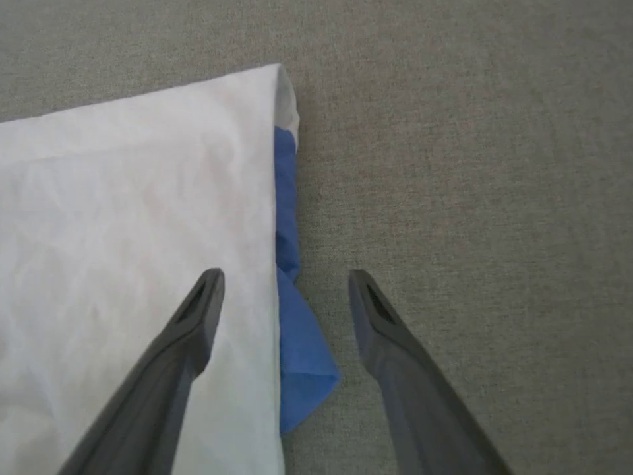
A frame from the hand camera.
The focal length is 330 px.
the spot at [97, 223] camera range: 17.4 centimeters.
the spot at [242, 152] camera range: 16.5 centimeters.
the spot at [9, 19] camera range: 22.9 centimeters.
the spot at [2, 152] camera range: 18.7 centimeters.
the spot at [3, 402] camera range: 15.6 centimeters.
